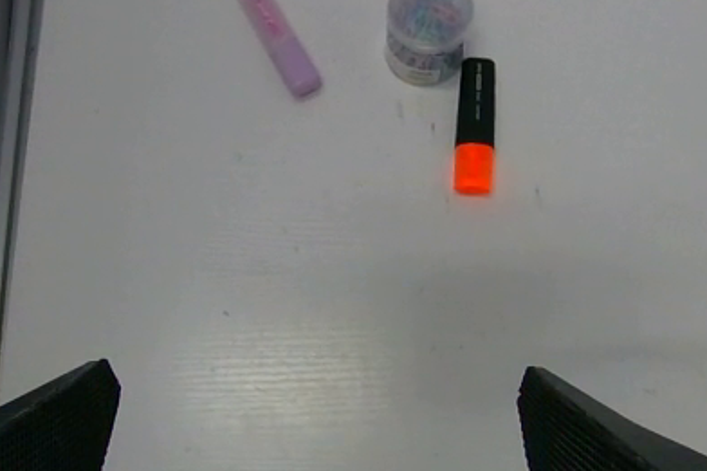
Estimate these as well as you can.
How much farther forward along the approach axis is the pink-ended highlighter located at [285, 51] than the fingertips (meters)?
0.382 m.
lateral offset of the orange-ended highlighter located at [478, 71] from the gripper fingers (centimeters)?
10.0 cm to the right.
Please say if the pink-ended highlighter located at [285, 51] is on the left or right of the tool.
Left.
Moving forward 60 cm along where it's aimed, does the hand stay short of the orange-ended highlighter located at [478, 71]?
No.
